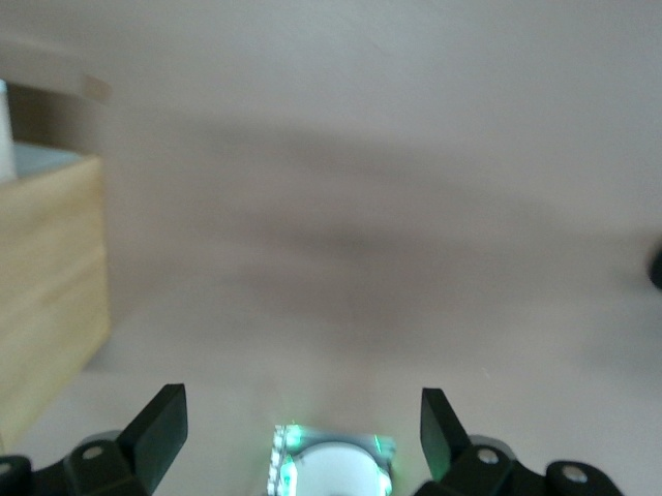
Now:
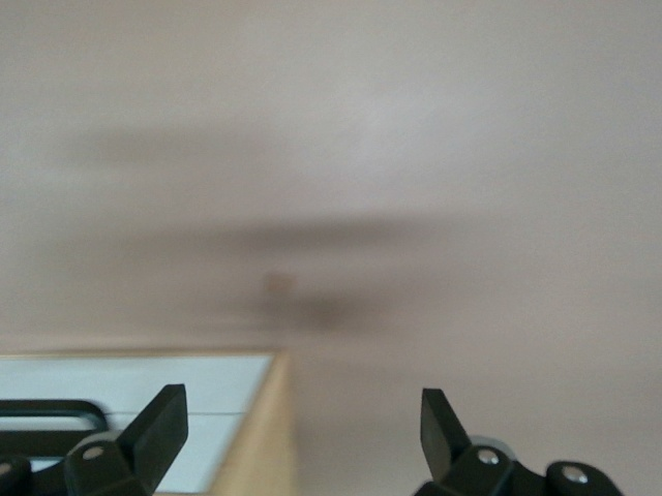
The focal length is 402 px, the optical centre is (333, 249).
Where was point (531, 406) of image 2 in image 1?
[294, 243]
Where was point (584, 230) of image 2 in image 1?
[355, 97]
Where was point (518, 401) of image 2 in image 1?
[285, 237]
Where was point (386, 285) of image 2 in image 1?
[181, 113]
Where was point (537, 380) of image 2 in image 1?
[302, 222]
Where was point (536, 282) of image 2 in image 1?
[309, 136]
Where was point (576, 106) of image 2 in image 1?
out of view
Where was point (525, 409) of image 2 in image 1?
[290, 245]
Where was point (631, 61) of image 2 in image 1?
out of view
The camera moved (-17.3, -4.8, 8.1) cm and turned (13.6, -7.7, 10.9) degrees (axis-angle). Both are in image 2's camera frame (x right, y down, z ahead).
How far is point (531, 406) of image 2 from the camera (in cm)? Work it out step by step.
In image 1: (294, 243)
Lens distortion: small
Without the rotation = (294, 243) rotated by (-13.6, 7.7, -10.9) degrees = (357, 342)
Disparity in x = 357 - 531 = -174 px
Pixels from centre = 357 - 333 = 24 px
Depth = (focal length × move right - pixels from centre × move ahead) / disparity = (402 × (-17.3) - 24 × 8.1) / (-174) = (-6954.6 - 194.4) / (-174) = -7149 / (-174) = 41.1 cm
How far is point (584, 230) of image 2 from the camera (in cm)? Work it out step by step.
In image 1: (355, 97)
Lens distortion: small
Without the rotation = (355, 97) rotated by (-13.6, 7.7, -10.9) degrees = (388, 191)
Disparity in x = 388 - 584 = -196 px
Pixels from centre = 388 - 333 = 55 px
Depth = (focal length × move right - pixels from centre × move ahead) / disparity = (402 × (-17.3) - 55 × 8.1) / (-196) = (-6954.6 - 445.5) / (-196) = -7400.1 / (-196) = 37.8 cm
